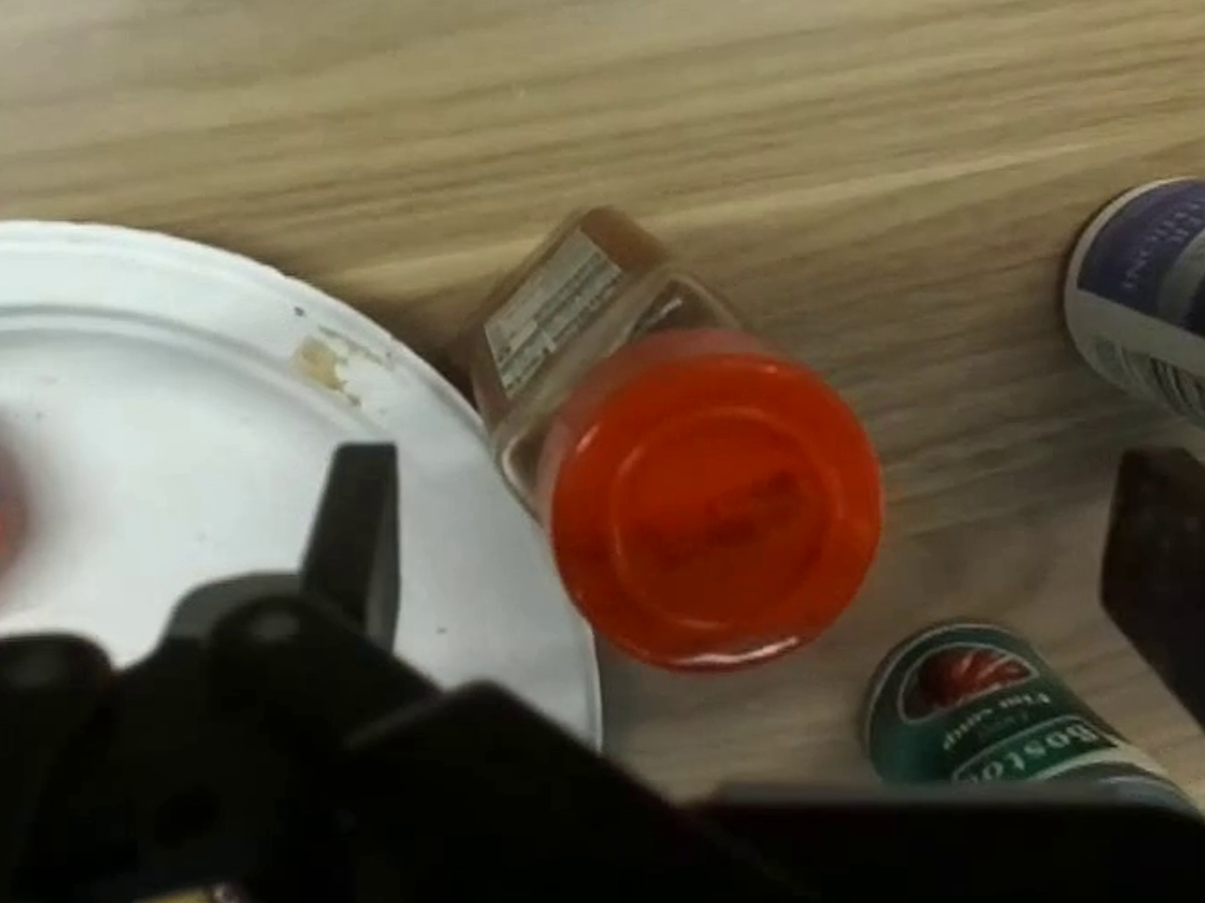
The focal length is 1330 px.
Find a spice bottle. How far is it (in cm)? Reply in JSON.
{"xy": [684, 452], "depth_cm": 16.6}
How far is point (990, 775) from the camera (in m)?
0.248
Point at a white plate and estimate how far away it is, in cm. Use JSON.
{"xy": [160, 376], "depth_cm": 26.2}
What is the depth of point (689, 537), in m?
0.168
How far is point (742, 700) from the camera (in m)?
0.295
